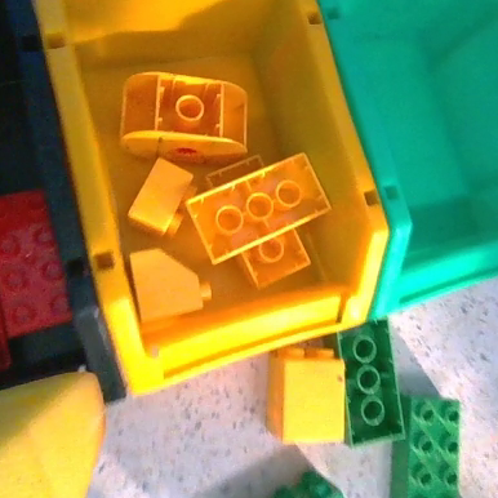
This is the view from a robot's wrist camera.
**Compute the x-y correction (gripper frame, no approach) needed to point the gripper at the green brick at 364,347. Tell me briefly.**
Shift 34 mm right and 114 mm down.

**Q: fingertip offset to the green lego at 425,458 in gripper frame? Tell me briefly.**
Head 67 mm right, 165 mm down and 115 mm forward.

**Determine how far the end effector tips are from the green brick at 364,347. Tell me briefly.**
I estimate 188 mm.

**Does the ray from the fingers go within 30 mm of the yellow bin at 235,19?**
No.

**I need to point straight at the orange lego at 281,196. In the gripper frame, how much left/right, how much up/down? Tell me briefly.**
Shift 10 mm left and 30 mm down.

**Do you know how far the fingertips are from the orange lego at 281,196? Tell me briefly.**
The gap is 161 mm.

